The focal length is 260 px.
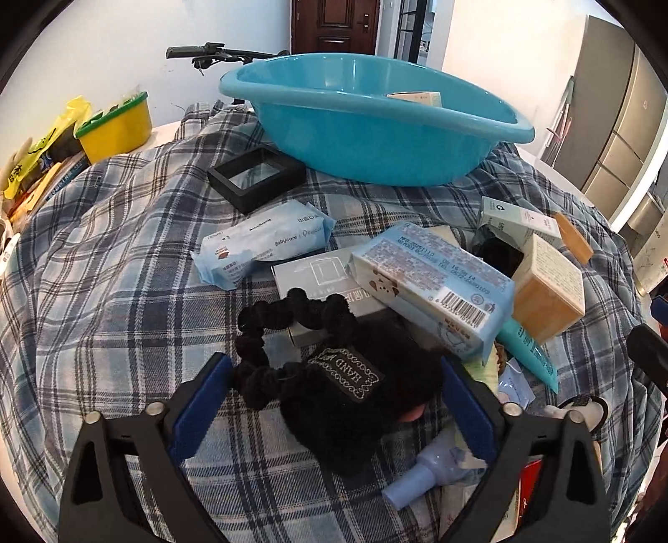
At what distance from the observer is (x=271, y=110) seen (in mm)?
168

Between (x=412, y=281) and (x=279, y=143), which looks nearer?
(x=412, y=281)

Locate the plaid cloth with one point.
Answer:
(105, 272)

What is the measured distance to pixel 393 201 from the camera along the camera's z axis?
0.211 m

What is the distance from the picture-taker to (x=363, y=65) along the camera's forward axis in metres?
0.299

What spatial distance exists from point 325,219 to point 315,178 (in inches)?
3.68

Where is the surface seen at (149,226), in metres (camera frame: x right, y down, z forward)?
(-0.137, -0.041, 0.151)

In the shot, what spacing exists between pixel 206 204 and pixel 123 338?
5.22 inches

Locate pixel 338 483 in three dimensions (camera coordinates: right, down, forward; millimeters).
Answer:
(2, 95, 95)

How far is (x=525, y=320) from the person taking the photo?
0.423ft

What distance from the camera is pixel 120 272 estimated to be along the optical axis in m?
0.130

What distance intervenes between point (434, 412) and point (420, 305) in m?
0.063

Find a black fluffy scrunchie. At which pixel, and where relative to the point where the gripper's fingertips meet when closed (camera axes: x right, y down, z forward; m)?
(351, 389), offset (0.007, 0.004, -0.042)

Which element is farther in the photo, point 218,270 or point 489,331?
point 218,270

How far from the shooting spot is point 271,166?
0.769 ft

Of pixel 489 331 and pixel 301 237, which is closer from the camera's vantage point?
pixel 489 331

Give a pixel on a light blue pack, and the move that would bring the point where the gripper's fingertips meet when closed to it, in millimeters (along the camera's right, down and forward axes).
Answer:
(434, 288), offset (43, -32, -28)

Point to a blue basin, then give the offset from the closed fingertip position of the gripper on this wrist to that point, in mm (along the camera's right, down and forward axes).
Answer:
(376,125), offset (28, -138, 15)

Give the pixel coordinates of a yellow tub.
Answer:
[117,130]

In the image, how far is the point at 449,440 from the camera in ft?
0.311

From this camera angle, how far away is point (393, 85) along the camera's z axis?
1.016 feet

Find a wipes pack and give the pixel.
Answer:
[263, 242]

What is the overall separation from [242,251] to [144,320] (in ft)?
0.232
